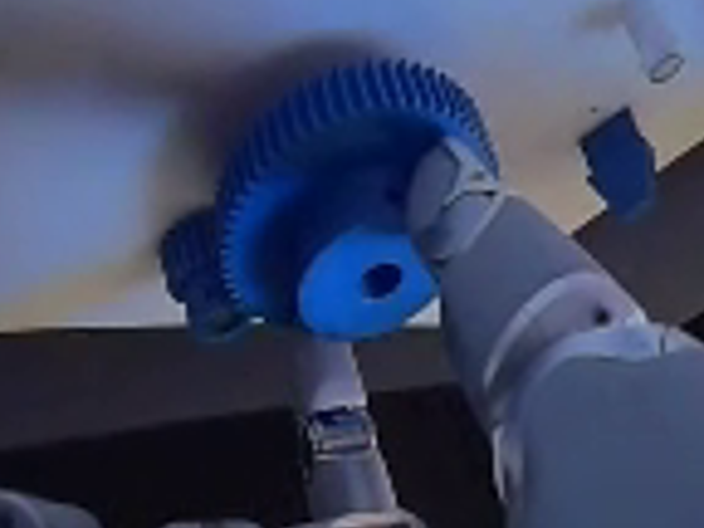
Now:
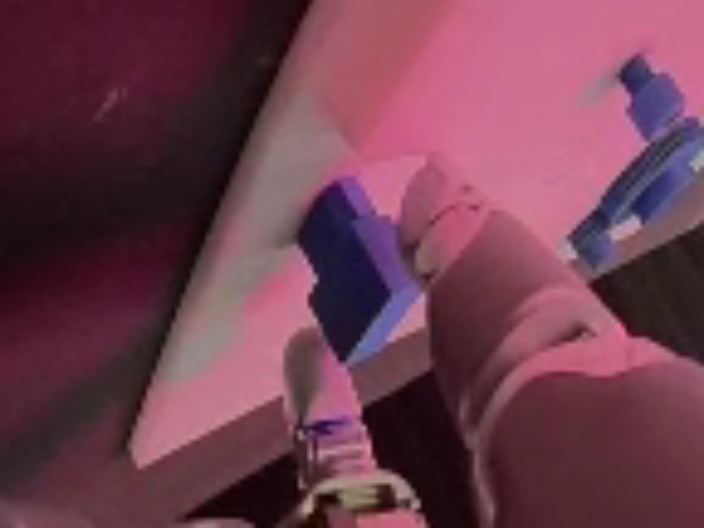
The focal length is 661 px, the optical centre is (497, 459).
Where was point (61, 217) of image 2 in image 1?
moved
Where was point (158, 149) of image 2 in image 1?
moved
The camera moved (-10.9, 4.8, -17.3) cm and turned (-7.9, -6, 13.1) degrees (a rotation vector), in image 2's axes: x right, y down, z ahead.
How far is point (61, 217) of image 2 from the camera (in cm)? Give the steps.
Match in image 1: it moved, so can't triangulate
Estimated depth ~ 8.4 cm
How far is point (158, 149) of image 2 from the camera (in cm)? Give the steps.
Match in image 1: it moved, so can't triangulate
Estimated depth ~ 9.0 cm
